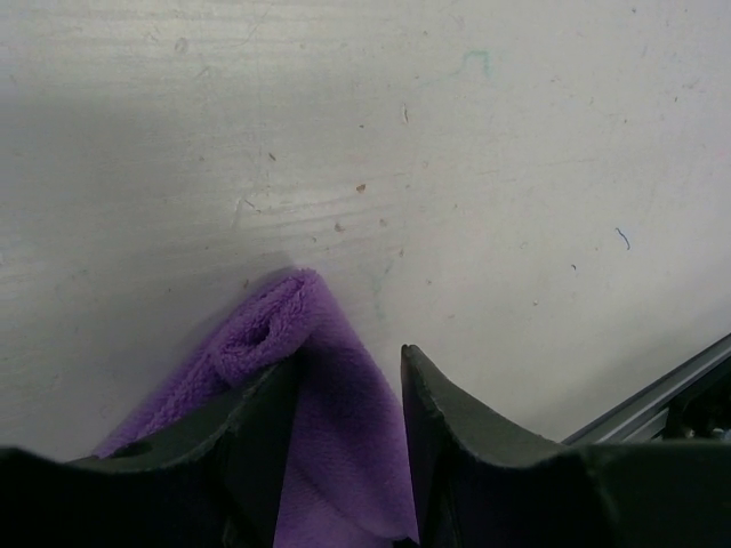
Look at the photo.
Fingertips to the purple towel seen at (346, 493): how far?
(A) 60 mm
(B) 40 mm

A

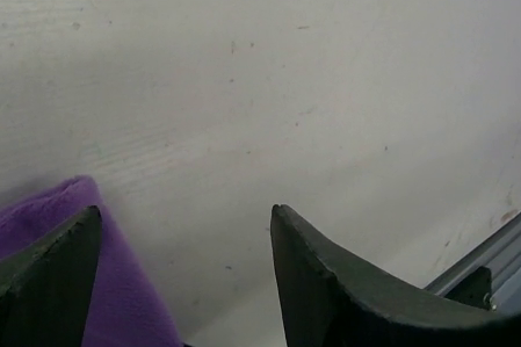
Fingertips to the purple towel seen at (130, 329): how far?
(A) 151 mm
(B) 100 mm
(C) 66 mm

B

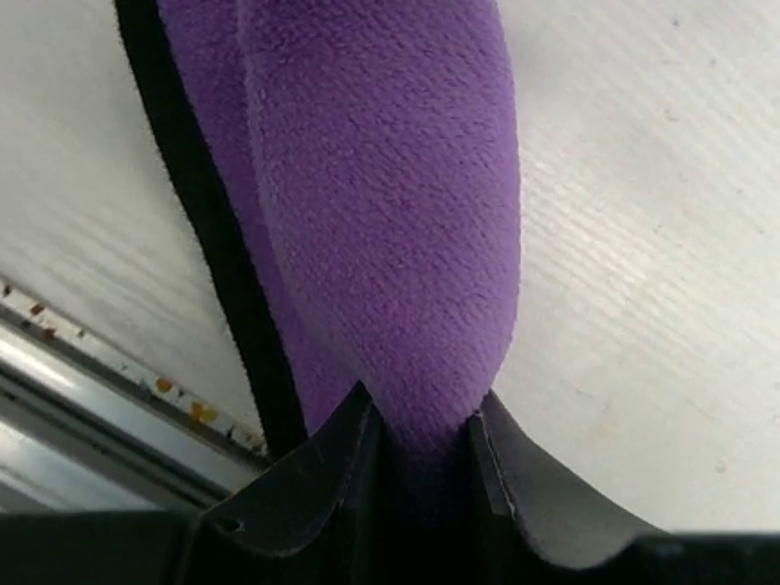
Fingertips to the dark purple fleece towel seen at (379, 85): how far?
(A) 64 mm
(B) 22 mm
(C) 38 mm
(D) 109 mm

A

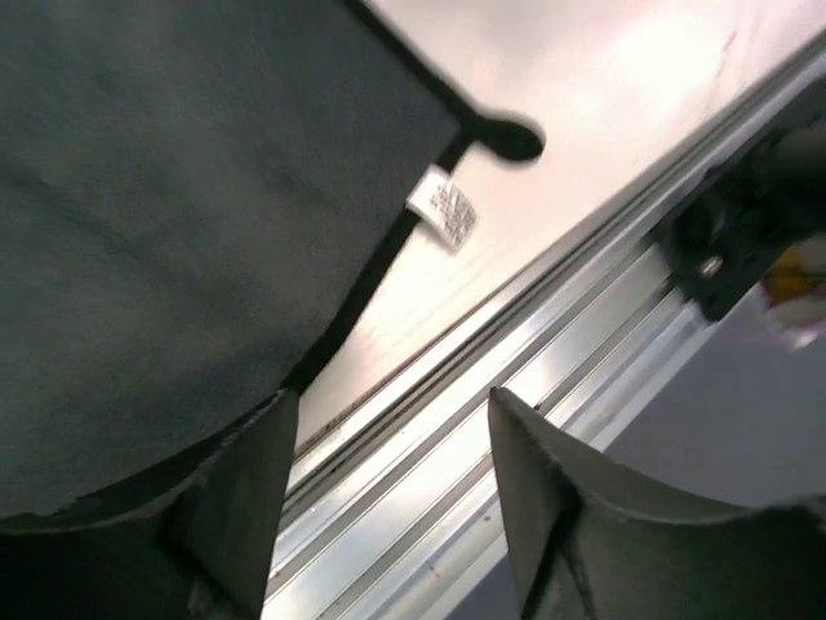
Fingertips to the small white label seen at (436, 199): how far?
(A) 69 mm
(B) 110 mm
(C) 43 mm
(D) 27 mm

B

